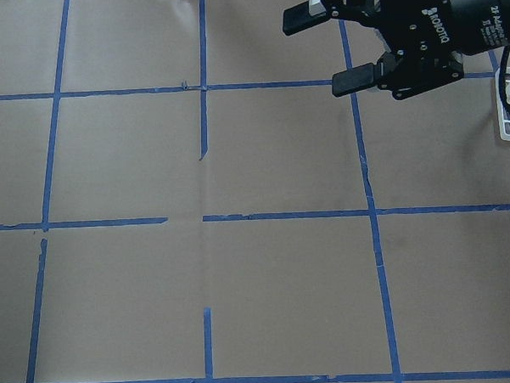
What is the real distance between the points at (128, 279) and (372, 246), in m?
0.35
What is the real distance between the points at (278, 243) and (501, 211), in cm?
32.8
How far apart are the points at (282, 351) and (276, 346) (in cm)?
1.0
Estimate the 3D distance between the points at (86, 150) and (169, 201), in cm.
16.3
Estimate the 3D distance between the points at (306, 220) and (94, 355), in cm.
35.8
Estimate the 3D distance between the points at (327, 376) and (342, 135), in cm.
37.9
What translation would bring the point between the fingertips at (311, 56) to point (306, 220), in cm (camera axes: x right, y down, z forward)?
6.7, 13.3, 37.1
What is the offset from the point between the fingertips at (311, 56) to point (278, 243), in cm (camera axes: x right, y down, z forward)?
2.5, 16.6, 36.3
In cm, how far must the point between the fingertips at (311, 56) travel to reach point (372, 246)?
42.4
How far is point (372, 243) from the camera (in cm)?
85.5
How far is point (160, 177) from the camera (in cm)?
91.5
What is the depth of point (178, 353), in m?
0.80
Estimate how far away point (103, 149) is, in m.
0.94
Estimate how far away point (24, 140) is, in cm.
95.5
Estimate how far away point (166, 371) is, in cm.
79.5
